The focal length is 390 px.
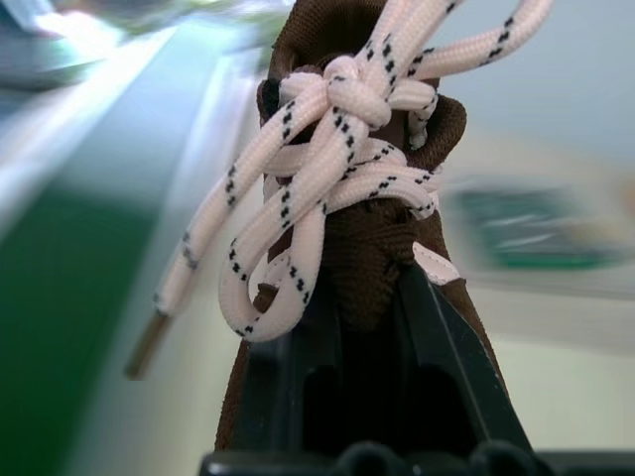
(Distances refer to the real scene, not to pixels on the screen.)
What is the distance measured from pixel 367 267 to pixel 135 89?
1.005 ft

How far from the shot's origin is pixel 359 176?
0.231 feet

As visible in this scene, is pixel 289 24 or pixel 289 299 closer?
pixel 289 299

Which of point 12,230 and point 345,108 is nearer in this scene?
point 345,108

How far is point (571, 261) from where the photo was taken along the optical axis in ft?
1.14

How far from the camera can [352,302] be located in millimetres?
70

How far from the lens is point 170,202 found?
0.23m

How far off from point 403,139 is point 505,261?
29.1 centimetres

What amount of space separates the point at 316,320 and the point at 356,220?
0.02m

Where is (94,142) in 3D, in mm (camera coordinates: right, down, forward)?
(-144, -63, 250)

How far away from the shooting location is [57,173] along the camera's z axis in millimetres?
223

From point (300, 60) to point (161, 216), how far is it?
0.502ft

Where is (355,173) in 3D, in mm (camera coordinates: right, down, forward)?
(7, -12, 71)

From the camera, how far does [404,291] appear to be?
6.8 cm

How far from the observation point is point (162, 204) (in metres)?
0.22

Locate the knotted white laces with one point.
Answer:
(337,149)

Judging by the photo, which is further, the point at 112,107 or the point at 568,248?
the point at 568,248

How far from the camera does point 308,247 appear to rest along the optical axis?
0.06m
